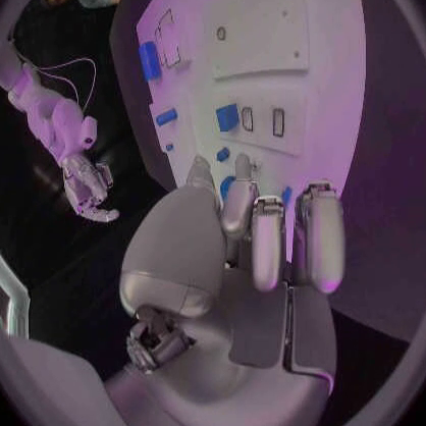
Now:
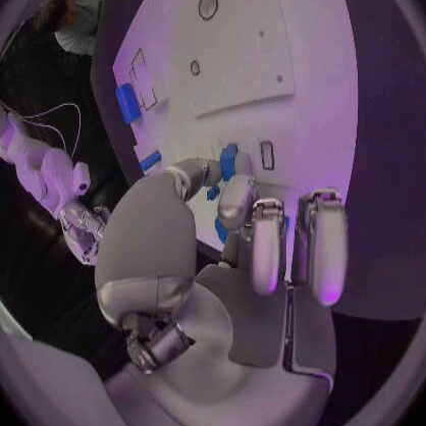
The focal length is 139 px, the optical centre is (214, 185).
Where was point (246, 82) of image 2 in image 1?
[266, 53]
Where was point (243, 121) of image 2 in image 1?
[259, 88]
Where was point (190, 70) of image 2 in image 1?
[216, 35]
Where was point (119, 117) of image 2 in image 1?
[138, 75]
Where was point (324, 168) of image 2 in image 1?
[329, 145]
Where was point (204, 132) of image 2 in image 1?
[222, 94]
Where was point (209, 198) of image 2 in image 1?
[218, 159]
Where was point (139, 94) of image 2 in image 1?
[162, 53]
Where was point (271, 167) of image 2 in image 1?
[281, 134]
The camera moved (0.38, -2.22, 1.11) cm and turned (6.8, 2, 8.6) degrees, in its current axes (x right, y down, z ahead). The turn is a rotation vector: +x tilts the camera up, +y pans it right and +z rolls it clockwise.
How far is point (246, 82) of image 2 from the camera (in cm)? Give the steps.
Same point in image 1: (266, 53)
Lens distortion: too large to triangulate
Estimated depth: about 10.2 cm
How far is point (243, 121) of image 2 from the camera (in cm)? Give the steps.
Same point in image 1: (259, 88)
Lens distortion: too large to triangulate
Estimated depth: about 12.6 cm
